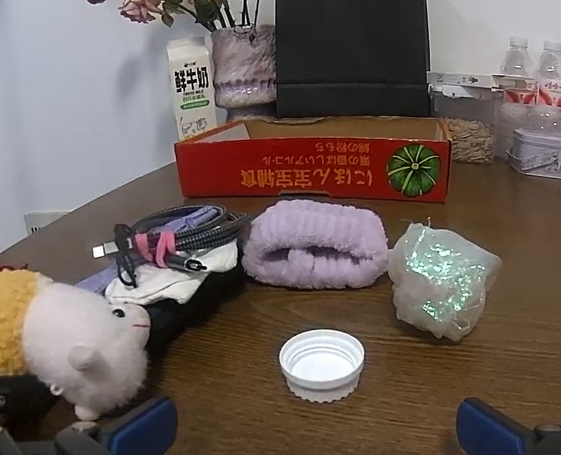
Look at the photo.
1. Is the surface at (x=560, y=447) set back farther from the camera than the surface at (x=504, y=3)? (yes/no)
no
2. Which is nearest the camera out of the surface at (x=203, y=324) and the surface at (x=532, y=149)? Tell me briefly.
That's the surface at (x=203, y=324).
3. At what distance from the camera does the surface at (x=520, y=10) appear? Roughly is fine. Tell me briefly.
Roughly 60 centimetres.
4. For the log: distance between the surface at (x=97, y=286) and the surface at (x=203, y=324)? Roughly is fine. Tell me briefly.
That's roughly 7 centimetres.
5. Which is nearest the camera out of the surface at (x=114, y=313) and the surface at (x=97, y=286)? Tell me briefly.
Should be the surface at (x=114, y=313).
